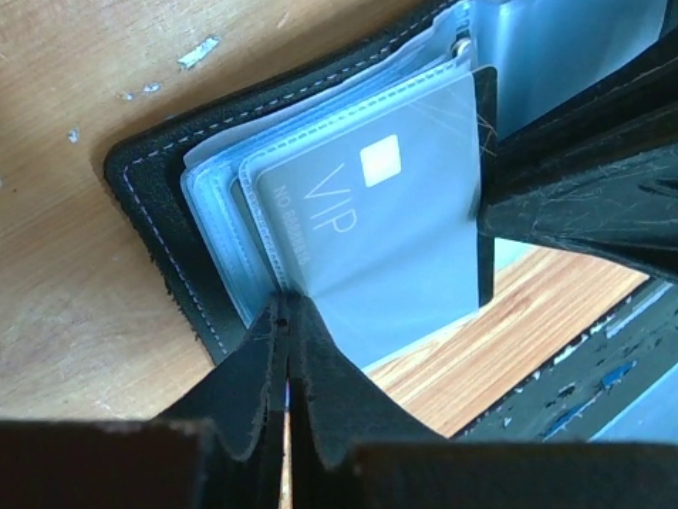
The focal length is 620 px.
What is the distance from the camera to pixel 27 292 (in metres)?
0.114

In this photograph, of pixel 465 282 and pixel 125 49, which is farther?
pixel 465 282

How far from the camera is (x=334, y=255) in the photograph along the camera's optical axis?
139mm

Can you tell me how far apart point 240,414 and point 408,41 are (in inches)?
3.18

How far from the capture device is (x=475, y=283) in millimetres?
175

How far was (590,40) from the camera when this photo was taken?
0.506ft

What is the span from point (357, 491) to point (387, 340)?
13.8 cm

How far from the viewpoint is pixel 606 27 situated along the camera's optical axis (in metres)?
0.155

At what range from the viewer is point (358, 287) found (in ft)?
0.495

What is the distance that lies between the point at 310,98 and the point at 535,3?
5.7cm

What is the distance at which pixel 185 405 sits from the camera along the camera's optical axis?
8.0 centimetres

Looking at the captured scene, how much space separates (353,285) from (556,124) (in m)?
0.060

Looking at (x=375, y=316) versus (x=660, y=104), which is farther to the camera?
(x=375, y=316)

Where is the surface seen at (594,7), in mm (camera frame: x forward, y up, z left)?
(148, 59, -60)

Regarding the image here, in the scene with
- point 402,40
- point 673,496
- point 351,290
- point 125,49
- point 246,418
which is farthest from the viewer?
point 351,290

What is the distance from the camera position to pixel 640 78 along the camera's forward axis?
13.4 centimetres

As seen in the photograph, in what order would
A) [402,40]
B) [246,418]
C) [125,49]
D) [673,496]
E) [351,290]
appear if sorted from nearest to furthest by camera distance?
[673,496] → [246,418] → [125,49] → [402,40] → [351,290]

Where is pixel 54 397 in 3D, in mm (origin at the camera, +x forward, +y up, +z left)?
(132, -32, 63)

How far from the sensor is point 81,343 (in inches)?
5.06

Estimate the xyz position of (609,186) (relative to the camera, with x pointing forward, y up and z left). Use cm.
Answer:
(13.5, 1.5, -5.7)

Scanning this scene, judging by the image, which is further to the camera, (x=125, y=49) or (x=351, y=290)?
(x=351, y=290)

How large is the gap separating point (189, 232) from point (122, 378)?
44 mm

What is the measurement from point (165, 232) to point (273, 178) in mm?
24
